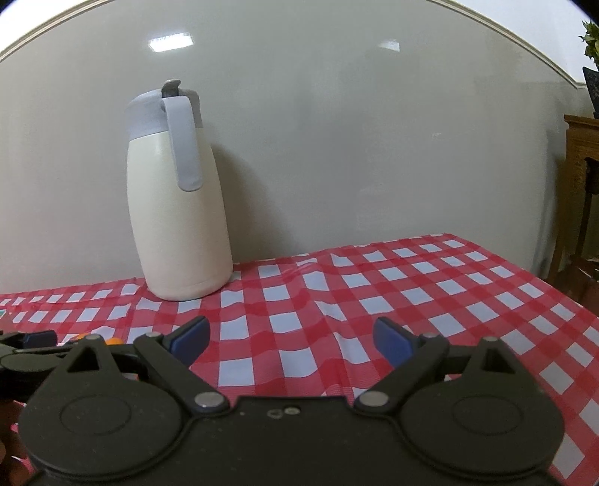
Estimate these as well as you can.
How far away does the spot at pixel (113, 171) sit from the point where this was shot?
Around 0.38 meters
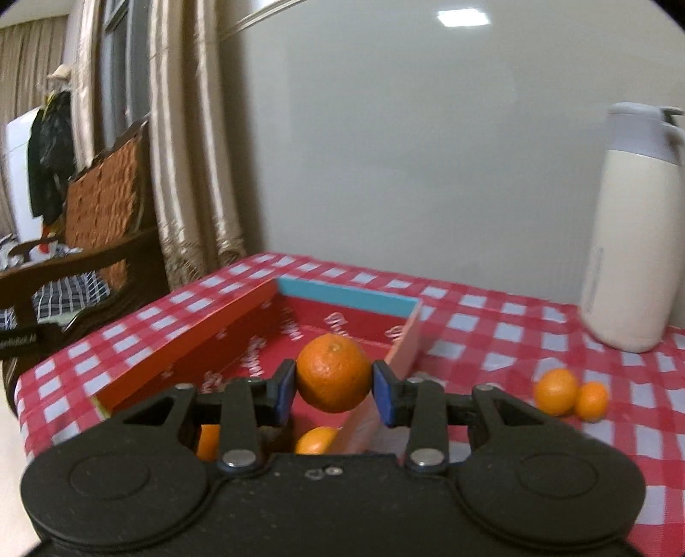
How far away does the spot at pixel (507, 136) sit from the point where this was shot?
Around 0.35 meters
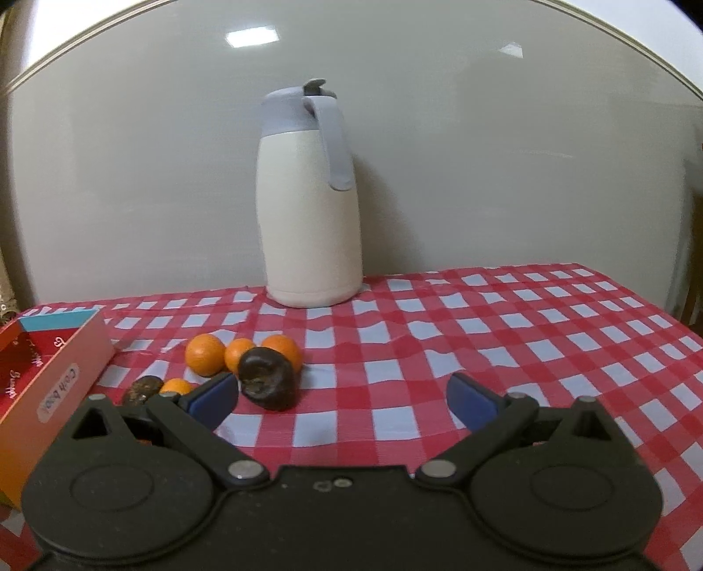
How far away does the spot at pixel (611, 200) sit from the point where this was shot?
Around 0.48 meters
